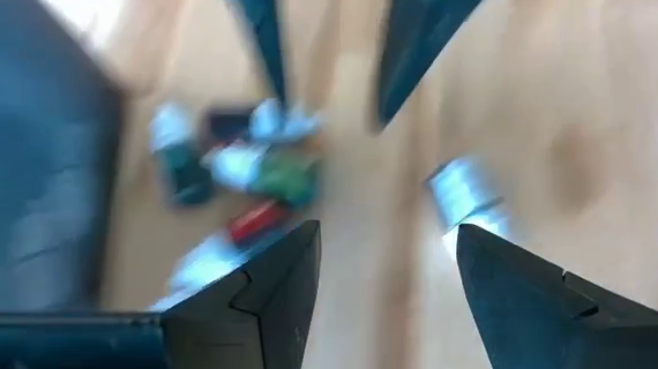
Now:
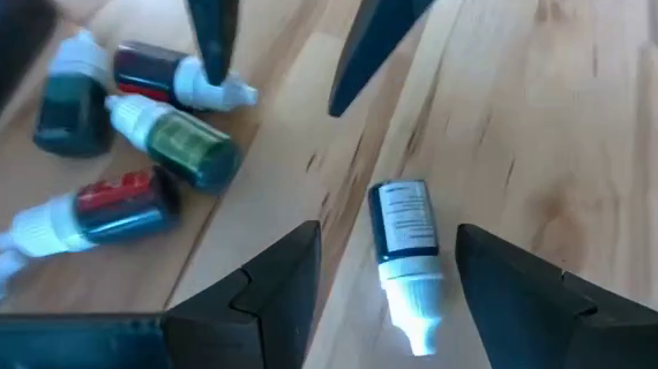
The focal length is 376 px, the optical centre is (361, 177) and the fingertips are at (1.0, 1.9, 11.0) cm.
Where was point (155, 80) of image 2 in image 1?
[240, 130]
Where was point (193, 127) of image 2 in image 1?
[289, 159]
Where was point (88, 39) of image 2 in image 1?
[169, 115]
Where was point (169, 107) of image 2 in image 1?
[261, 148]
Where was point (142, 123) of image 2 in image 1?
[247, 168]
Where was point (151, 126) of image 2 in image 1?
[253, 166]
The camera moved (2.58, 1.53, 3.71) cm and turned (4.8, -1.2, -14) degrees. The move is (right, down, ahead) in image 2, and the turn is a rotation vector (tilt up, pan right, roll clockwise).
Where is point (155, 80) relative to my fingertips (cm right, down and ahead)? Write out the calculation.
Same point in image 1: (240, 130)
Lens distortion: small
With the camera's turn undone = (240, 130) rotated by (-4.8, 1.2, 14) degrees = (261, 135)
Shift in x = 261 - 155 = 106 px
Pixels from centre = 261 - 361 = -100 px
Depth = (focal length · move right - pixels from centre · move ahead) / shift = (376 · 2.58 - (-100) · 3.71) / 106 = (970.08 - (-371)) / 106 = 1341.08 / 106 = 12.7 cm
Right of the camera = (x - centre x) · depth / focal length = (155 - 361) · 12.7 / 376 = -7.0 cm
Down from the camera = (y - centre y) · depth / focal length = (80 - 177) · 12.7 / 376 = -3.3 cm
From the fingertips = (right, down, depth) - fingertips = (-7.0, -3.3, 12.7) - (1.0, 1.9, 11.0) = (-8.0, -5.2, 1.7) cm
If I closed now, would that point be between the fingertips? no
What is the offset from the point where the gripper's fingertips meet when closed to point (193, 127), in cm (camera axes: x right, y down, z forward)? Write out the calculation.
Same point in image 1: (289, 159)
Lens distortion: small
With the camera's turn undone = (289, 159) rotated by (-4.8, 1.2, 14) degrees = (300, 174)
Shift in x = 300 - 193 = 107 px
Pixels from centre = 300 - 361 = -61 px
Depth = (focal length · move right - pixels from centre · move ahead) / shift = (376 · 2.58 - (-61) · 3.71) / 107 = (970.08 - (-226.31)) / 107 = 1196.39 / 107 = 11.2 cm
Right of the camera = (x - centre x) · depth / focal length = (193 - 361) · 11.2 / 376 = -5.0 cm
Down from the camera = (y - centre y) · depth / focal length = (127 - 177) · 11.2 / 376 = -1.5 cm
From the fingertips = (right, down, depth) - fingertips = (-5.0, -1.5, 11.2) - (1.0, 1.9, 11.0) = (-6.0, -3.4, 0.2) cm
If I closed now, would that point be between the fingertips? no
